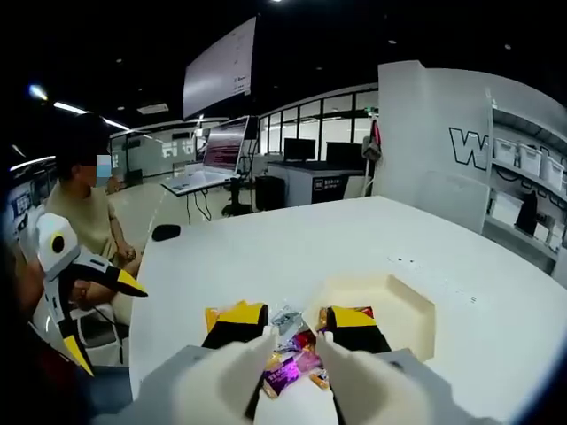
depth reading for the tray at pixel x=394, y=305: 27.3 cm
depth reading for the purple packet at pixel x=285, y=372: 16.5 cm
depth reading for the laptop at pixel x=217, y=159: 75.5 cm
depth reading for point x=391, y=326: 23.3 cm
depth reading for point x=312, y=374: 17.1 cm
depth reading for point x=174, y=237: 47.7 cm
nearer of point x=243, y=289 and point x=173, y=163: Point x=243, y=289
